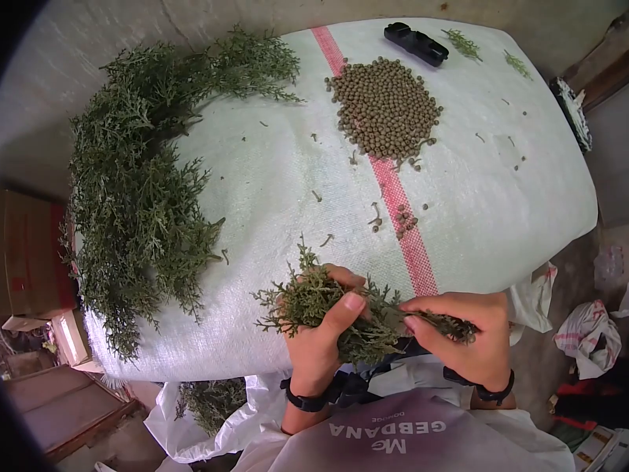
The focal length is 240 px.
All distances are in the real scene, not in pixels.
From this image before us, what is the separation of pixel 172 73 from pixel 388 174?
33.9 centimetres

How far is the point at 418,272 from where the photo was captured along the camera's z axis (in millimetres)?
264

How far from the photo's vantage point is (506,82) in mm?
280

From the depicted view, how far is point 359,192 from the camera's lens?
11.12 inches

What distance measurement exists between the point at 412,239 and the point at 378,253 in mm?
44

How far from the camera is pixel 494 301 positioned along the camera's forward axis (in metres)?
0.159

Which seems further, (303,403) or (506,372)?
(303,403)

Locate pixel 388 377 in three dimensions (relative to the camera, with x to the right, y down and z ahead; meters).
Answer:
(0.117, 0.237, 0.339)

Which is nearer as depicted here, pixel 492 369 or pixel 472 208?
pixel 492 369

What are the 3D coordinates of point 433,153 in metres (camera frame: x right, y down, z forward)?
(0.154, -0.109, 0.278)

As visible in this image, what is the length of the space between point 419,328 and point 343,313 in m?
0.079

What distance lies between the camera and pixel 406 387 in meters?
0.322

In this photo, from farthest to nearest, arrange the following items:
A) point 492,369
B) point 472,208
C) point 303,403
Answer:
point 472,208 > point 303,403 > point 492,369

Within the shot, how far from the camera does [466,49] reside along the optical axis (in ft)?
0.927

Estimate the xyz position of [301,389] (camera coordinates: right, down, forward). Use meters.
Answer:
(-0.018, 0.166, 0.225)

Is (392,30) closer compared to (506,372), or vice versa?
(506,372)

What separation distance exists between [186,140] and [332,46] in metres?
0.274

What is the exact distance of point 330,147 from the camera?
288mm

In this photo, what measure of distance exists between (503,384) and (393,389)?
19.6cm

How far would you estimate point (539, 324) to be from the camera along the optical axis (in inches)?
15.12

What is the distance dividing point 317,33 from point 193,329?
0.499 metres

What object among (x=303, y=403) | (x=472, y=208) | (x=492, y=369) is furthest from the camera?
(x=472, y=208)

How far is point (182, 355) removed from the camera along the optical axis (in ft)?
0.902
